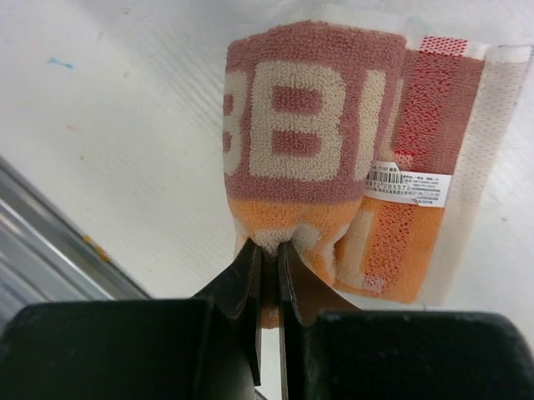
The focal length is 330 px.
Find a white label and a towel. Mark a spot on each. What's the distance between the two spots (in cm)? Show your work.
White label: at (388, 183), depth ≈ 15.0 cm
Towel: at (342, 87), depth ≈ 11.1 cm
Gap across the image ≈ 4.2 cm
Depth gap = 15.0 − 11.1 = 3.9 cm
Straight-line distance = √(gap across the image² + depth gap²) = √(4.2² + 3.9²) = 5.7 cm
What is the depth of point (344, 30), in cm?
10.7
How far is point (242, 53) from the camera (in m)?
0.117
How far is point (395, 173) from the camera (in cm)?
14.9
